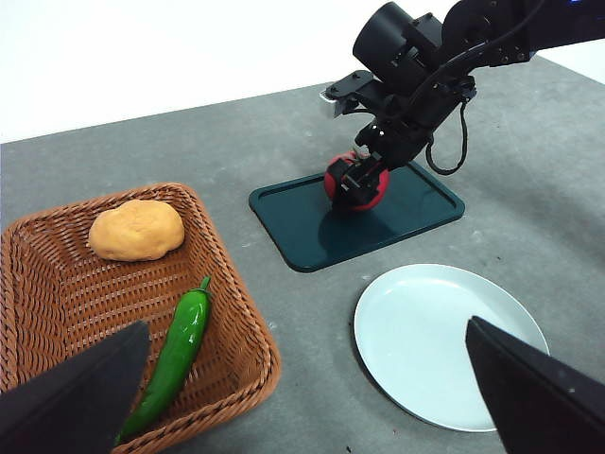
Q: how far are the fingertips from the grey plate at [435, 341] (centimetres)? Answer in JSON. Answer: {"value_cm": 34.2}
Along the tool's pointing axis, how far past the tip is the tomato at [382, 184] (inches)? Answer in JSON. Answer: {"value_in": 16.6}
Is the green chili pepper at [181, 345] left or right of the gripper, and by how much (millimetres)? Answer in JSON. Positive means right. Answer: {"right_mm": -112}
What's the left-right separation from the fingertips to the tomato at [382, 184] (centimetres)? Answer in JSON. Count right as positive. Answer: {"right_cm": 9.1}
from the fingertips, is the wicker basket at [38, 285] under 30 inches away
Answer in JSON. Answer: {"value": true}
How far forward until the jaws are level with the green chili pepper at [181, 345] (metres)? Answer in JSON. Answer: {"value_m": 0.208}
